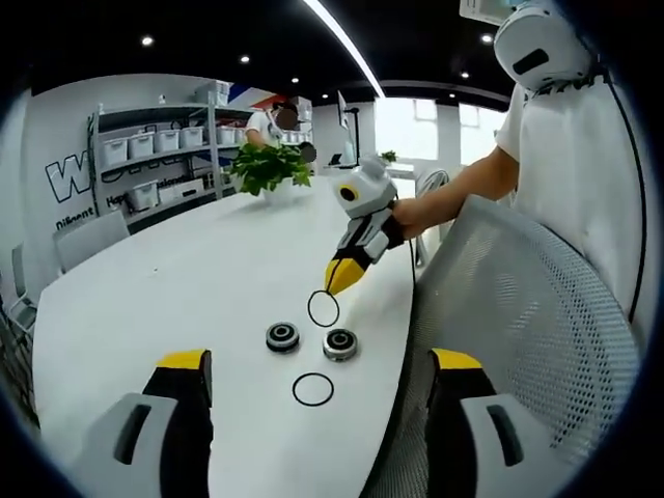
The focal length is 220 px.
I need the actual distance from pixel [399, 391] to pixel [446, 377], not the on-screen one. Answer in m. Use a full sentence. Pixel [399, 391] and pixel [446, 377] are 0.168 meters apart.
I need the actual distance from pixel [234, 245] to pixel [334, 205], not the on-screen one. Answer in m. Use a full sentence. Pixel [234, 245] and pixel [334, 205] are 0.475 meters apart.
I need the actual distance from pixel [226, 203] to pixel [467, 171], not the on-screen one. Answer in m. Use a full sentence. Pixel [226, 203] and pixel [467, 171] are 1.196 meters apart.
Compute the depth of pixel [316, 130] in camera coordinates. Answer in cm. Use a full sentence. Pixel [316, 130] appears at a camera distance of 528.0 centimeters.
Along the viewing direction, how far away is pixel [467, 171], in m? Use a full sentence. The camera sees pixel [467, 171] at a depth of 0.304 meters.
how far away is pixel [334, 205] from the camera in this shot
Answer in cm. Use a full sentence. Along the camera's viewing axis, pixel [334, 205] is 91.5 centimeters out.
